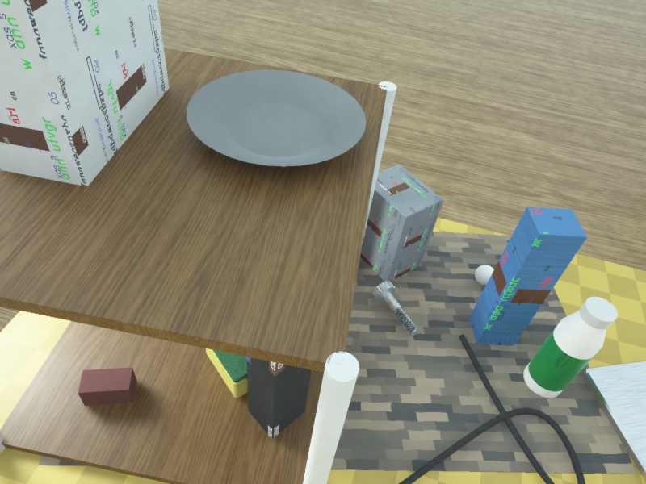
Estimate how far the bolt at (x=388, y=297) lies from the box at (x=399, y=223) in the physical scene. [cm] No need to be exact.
Straight line: 10 centimetres.
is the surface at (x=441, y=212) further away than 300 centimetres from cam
no
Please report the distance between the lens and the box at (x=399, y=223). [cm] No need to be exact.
59 centimetres, roughly.
